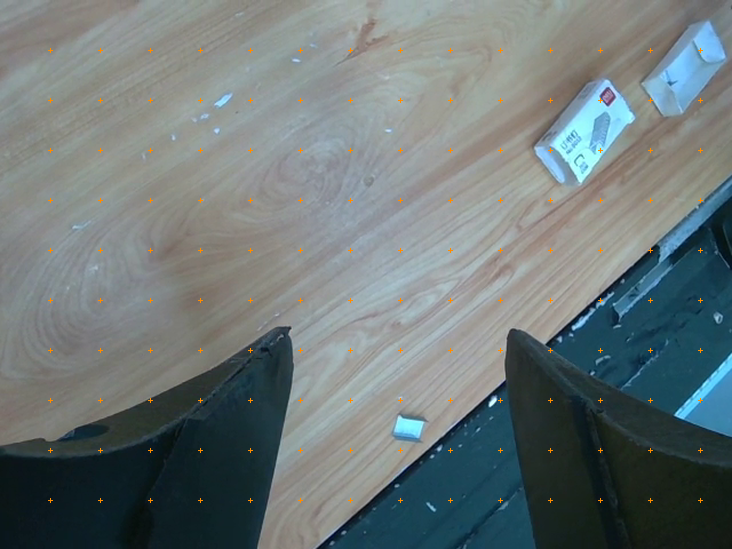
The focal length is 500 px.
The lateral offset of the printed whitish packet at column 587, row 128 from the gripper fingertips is 10 centimetres to the right.
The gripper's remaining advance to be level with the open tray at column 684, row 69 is 21 centimetres.
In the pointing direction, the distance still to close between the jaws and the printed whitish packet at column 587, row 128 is 16 centimetres.
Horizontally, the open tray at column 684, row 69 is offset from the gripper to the right.
